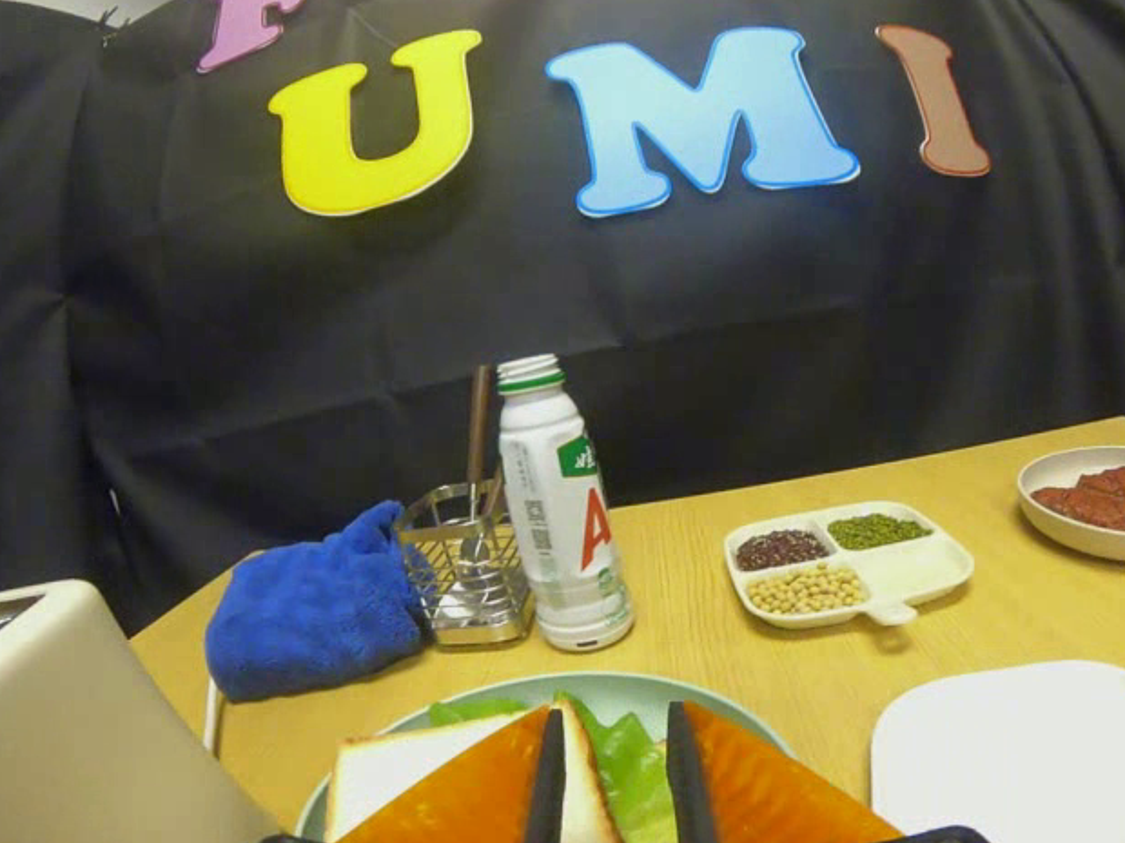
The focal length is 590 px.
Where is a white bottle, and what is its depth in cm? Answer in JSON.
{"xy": [561, 524], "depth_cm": 34.3}
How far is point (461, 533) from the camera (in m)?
0.39
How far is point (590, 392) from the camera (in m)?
0.68
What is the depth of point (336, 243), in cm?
63.6
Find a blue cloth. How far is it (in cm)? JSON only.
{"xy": [314, 600], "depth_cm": 37.9}
